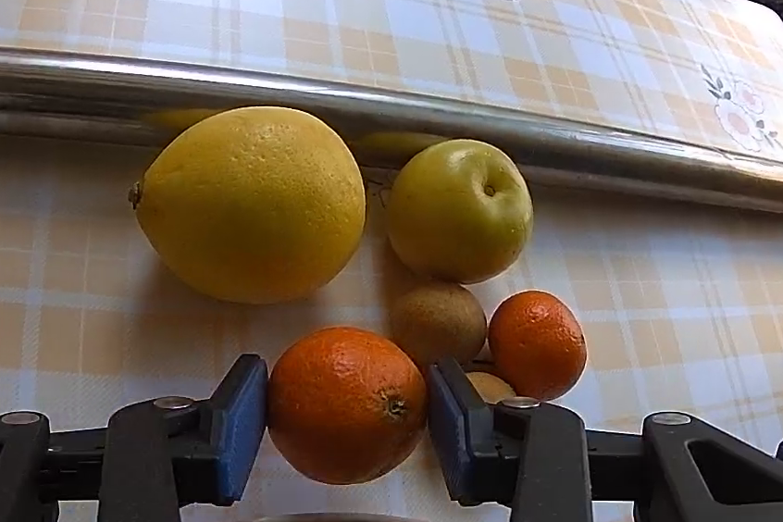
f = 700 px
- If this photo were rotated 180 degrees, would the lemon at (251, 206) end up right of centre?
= yes
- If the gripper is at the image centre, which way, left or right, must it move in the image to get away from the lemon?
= right
